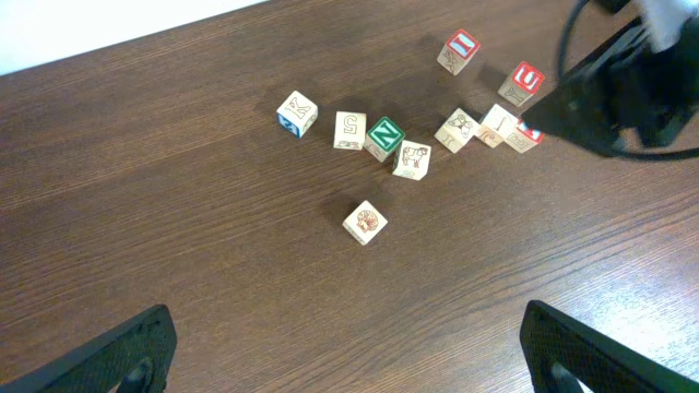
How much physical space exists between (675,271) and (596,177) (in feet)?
0.426

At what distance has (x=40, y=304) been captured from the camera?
325 mm

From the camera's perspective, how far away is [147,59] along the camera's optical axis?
0.389 meters

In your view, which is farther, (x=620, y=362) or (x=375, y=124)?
(x=375, y=124)

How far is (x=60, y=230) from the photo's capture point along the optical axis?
13.43 inches

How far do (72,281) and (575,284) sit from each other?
1.652ft

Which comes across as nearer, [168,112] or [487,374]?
[487,374]

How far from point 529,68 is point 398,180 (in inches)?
7.67

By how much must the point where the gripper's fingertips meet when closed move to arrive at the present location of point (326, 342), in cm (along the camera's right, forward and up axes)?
(-2.3, 24.3, -10.5)

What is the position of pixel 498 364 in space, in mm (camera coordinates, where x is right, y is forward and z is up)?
(146, 348, -165)

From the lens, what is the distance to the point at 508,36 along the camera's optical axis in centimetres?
43.9

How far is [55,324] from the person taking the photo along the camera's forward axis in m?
0.322

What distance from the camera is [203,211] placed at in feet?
1.173

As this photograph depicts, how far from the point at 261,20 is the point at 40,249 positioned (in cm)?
33.0

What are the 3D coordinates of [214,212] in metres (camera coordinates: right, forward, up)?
(-0.138, 0.358, -0.015)

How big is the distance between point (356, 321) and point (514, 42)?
384 mm

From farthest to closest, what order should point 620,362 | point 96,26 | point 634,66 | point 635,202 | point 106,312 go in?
point 635,202 > point 96,26 > point 106,312 > point 634,66 > point 620,362

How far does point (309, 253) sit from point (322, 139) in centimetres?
12.4

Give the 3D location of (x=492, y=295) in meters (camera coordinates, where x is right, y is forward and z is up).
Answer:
(0.145, 0.363, -0.101)

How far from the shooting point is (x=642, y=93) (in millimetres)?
219

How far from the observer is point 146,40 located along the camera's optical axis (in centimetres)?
39.3

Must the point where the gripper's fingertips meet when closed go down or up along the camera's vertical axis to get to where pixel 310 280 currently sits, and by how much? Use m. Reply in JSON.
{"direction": "down", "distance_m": 0.048}

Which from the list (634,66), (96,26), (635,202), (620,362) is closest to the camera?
(620,362)

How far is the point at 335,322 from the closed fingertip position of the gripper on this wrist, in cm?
26.4

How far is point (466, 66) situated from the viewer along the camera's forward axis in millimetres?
424

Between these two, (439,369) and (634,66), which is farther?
(439,369)

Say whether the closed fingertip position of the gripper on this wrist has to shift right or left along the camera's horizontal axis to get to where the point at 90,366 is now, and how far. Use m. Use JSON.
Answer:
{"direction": "left", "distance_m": 0.047}
